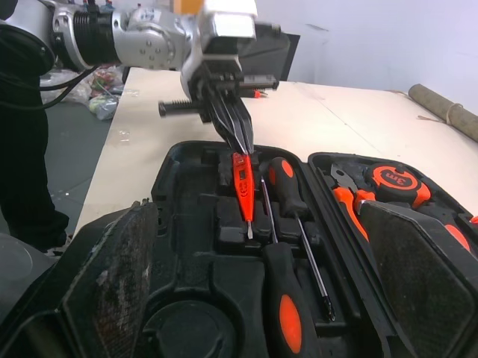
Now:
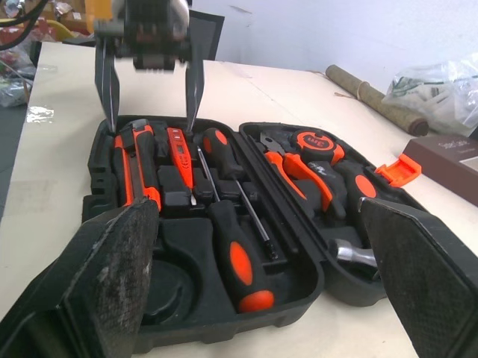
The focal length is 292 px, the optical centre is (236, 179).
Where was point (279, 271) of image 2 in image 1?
[336, 335]
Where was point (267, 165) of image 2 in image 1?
[334, 204]
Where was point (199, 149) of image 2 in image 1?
[262, 180]
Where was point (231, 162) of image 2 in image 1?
[295, 198]
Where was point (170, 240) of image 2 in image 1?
[219, 285]
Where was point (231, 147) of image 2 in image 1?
[297, 180]
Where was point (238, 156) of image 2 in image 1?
[304, 190]
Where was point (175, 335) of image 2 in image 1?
out of view
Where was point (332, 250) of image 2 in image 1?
hidden
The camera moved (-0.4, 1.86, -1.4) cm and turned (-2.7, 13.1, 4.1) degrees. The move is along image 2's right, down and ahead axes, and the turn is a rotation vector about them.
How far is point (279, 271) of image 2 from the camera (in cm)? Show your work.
In image 1: (336, 335)
Lens distortion: small
With the camera's turn undone = (336, 335) rotated by (2.7, -13.1, -4.1) degrees = (274, 306)
Shift in y = 306 - 271 = 35 px
Pixels from centre = 306 - 179 = 127 px
Depth = (focal length * move down - pixels from centre * move ahead) / shift = (292 * 1.86 - 127 * (-1.4)) / 35 = (543.12 - (-177.8)) / 35 = 720.92 / 35 = 20.6 cm
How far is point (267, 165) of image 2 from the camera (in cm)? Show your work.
In image 1: (334, 204)
Lens distortion: small
With the camera's turn undone = (334, 204) rotated by (2.7, -13.1, -4.1) degrees = (265, 185)
Shift in y = 185 - 165 = 20 px
Pixels from centre = 185 - 179 = 6 px
Depth = (focal length * move down - pixels from centre * move ahead) / shift = (292 * 1.86 - 6 * (-1.4)) / 20 = (543.12 - (-8.4)) / 20 = 551.52 / 20 = 27.6 cm
